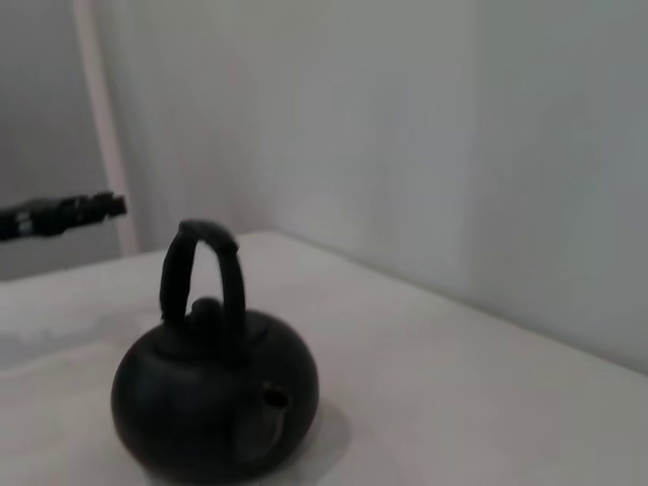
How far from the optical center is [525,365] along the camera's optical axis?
48.2 cm

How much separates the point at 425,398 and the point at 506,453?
78 mm

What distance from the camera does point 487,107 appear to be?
0.53m

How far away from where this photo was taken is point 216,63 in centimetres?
91.1

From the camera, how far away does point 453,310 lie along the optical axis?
1.934 feet

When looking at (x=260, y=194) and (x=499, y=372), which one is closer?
(x=499, y=372)

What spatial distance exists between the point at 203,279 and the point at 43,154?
92.9 cm

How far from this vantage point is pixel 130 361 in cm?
38.0

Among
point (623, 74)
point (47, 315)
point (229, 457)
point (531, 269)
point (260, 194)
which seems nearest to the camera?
point (229, 457)

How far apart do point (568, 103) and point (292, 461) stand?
1.083 ft

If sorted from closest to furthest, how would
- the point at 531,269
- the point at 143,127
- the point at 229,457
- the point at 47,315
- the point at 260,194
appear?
the point at 229,457, the point at 531,269, the point at 47,315, the point at 260,194, the point at 143,127

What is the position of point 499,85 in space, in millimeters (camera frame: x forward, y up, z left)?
(518, 134, -142)

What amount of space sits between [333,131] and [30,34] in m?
0.97

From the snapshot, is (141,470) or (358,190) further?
(358,190)

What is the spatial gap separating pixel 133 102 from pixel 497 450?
108.6 centimetres

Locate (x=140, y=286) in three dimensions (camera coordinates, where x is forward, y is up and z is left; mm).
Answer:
(728, -49, 225)

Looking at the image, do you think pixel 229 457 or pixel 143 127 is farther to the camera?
pixel 143 127

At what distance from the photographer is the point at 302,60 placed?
2.400 feet

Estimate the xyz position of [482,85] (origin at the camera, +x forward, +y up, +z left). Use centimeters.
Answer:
(53.1, 13.7, -13.1)

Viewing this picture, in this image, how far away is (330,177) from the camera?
29.45 inches

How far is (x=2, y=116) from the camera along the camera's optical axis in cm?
138.9

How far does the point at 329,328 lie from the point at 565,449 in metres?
0.24

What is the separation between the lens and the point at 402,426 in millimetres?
415
